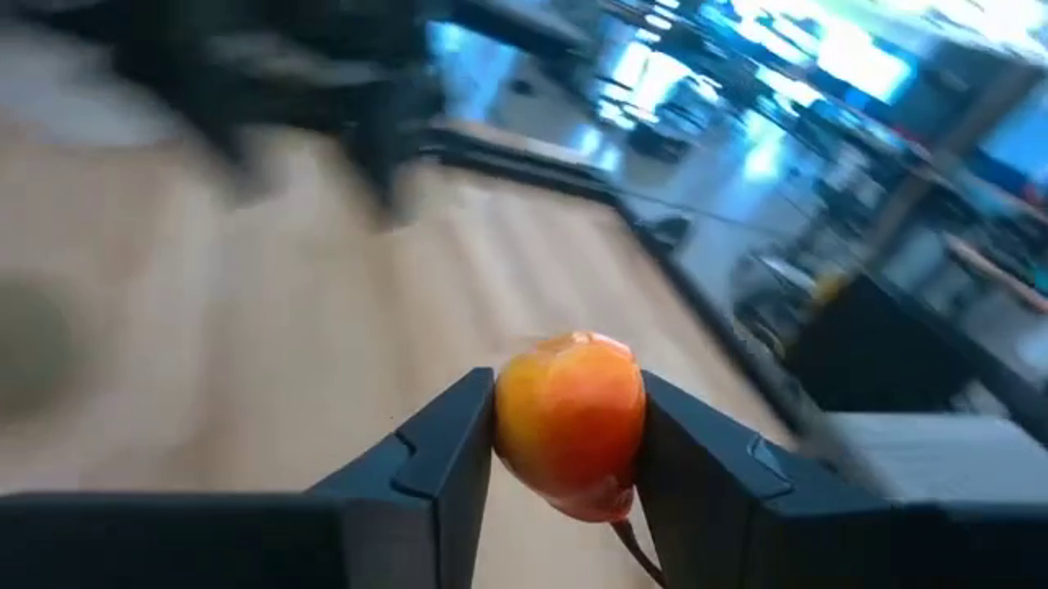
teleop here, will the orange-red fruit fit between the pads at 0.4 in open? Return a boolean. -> False
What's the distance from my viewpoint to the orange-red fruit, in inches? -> Roughly 3.4 in
